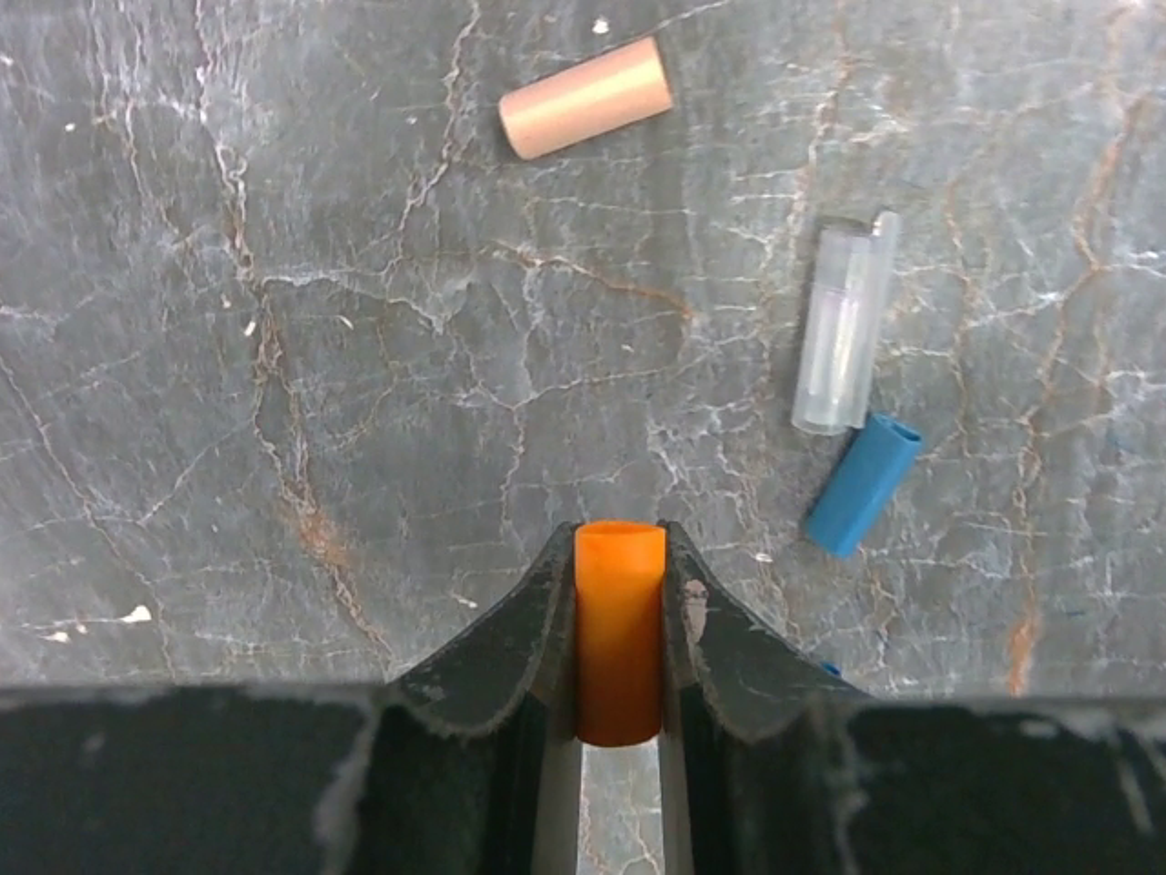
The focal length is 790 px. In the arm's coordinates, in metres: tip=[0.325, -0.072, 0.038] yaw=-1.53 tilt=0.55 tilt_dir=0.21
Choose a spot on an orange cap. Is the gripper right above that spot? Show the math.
Orange cap: at (620, 640)
Where the gripper would land: (636, 479)
Offset right in the image ~ 0.005 m, ignoring height (the point only appears left of the landing spot because of the viewpoint)
Offset up in the image ~ 0.005 m, ignoring height (the point only appears below the landing spot because of the viewpoint)
Image right, in the arm's axes = (cos(yaw), sin(yaw)) = (cos(-1.53), sin(-1.53)) = (0.041, -0.999)
Image up, in the arm's axes = (-sin(yaw), cos(yaw)) = (0.999, 0.041)
Move = offset right * image right + offset up * image up = 0.005 * (0.041, -0.999) + 0.005 * (0.999, 0.041) = (0.005, -0.005) m
Target = tip + move = (0.325, -0.072) + (0.005, -0.005) = (0.330, -0.077) m
Length of the move = sqrt(0.005**2 + (-0.005)**2) = 0.007 m
Lined up (within 0.02 m)? 0.007 < 0.02, so yes
